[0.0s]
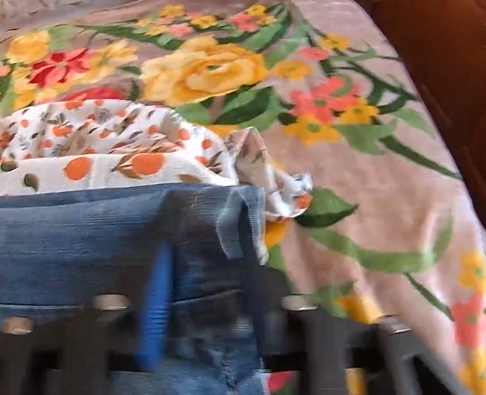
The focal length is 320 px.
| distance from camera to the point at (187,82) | 663 millimeters. |
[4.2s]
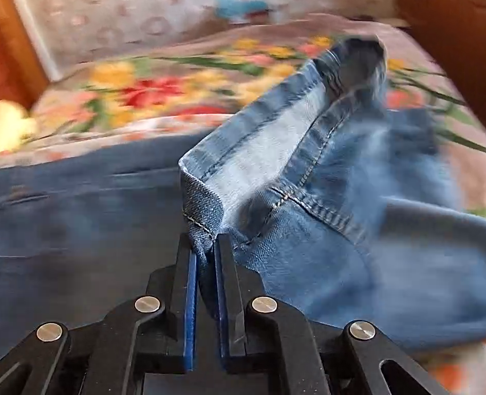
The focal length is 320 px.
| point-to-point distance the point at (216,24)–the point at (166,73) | 916 millimeters. |
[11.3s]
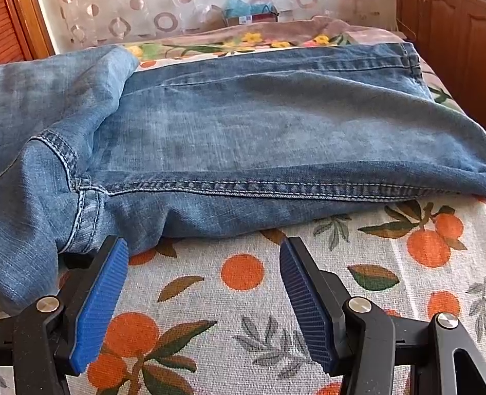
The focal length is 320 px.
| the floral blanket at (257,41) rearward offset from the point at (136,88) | 823 millimeters. |
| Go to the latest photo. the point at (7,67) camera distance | 265 millimeters. |
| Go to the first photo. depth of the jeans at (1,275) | 115 millimeters. |
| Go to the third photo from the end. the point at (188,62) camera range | 710 millimeters. |
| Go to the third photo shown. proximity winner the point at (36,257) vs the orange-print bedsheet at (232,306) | The point at (36,257). |
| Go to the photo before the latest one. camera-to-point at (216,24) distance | 1718 millimeters. |
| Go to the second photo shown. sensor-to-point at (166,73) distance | 1037 millimeters. |
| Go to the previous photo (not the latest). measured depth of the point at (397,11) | 1584 millimeters. |
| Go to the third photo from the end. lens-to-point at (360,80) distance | 654 millimeters. |
